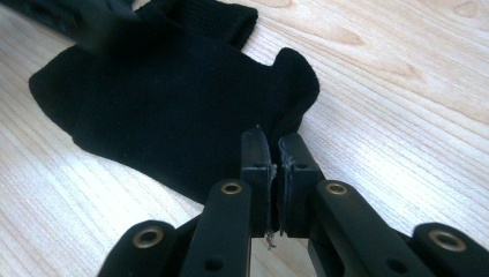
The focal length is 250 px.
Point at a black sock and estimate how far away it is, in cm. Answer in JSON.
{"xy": [157, 111], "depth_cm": 12.0}
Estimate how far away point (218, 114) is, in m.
0.116
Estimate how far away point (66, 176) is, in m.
0.132
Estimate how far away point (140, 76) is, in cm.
13.0
